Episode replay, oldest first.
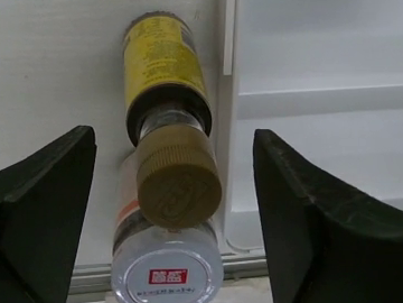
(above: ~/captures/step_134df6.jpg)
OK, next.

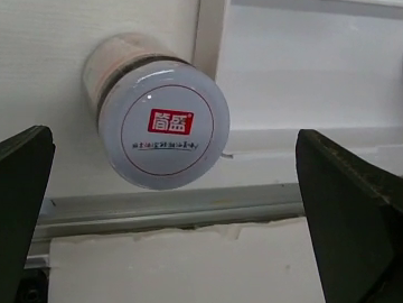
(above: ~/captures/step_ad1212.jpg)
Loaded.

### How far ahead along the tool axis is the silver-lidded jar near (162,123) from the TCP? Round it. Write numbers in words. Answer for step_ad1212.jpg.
three centimetres

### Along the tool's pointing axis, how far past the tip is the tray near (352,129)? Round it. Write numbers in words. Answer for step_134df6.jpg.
ten centimetres

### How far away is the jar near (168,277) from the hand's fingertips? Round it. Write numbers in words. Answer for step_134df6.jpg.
twelve centimetres

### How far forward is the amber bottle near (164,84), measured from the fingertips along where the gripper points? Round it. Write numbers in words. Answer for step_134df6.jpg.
three centimetres

